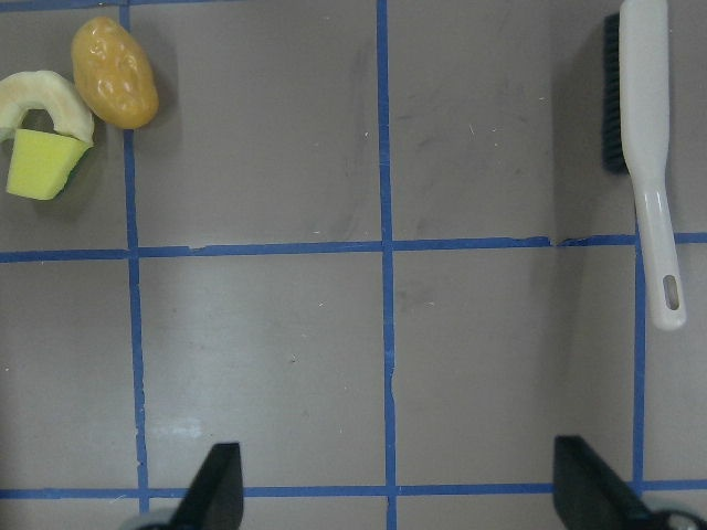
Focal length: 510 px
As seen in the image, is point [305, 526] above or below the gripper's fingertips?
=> In the image, point [305, 526] is below the gripper's fingertips.
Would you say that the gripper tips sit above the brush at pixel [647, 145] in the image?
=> No.
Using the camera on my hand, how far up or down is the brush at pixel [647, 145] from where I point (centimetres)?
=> Looks like 13.0 centimeters up.
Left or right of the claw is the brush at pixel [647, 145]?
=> From what I can see, right.
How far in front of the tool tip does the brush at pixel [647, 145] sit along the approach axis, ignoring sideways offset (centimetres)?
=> About 27.9 centimeters.
